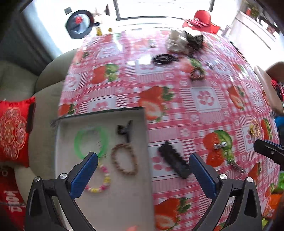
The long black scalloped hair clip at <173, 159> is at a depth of 7.5 in.
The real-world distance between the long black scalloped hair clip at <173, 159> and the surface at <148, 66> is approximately 9.6 in.
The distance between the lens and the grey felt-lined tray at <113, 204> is 6.5 in.
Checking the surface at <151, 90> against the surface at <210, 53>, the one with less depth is the surface at <151, 90>.
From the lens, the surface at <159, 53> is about 11.8 in away.
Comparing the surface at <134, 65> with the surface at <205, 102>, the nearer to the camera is the surface at <205, 102>.
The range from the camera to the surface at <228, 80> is 9.9 in.
